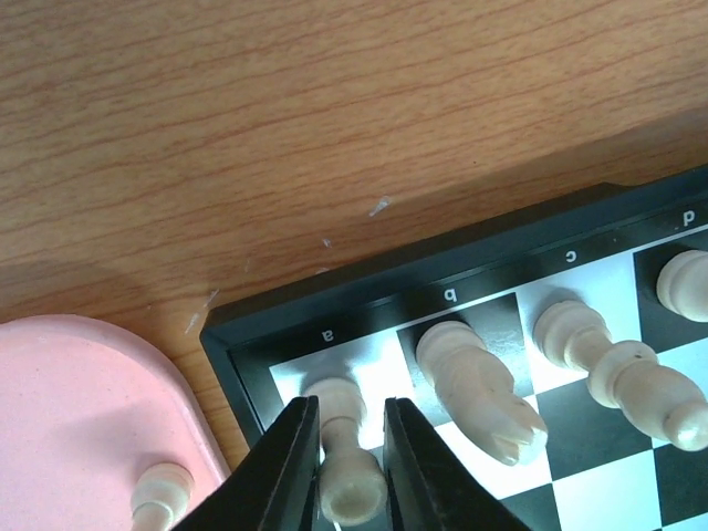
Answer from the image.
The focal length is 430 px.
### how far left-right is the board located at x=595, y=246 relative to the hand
Right: 6.0 cm

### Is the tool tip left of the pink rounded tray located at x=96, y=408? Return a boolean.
False

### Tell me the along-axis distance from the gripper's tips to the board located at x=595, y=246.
2.8 cm

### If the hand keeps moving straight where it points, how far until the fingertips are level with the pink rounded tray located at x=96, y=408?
1.9 cm

